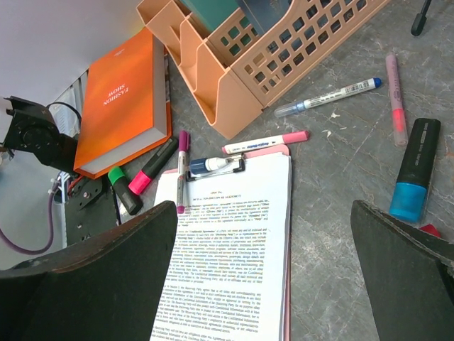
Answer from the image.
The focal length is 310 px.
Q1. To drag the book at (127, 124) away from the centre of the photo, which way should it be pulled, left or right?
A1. Left

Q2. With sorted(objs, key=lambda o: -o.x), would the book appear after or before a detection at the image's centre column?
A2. After

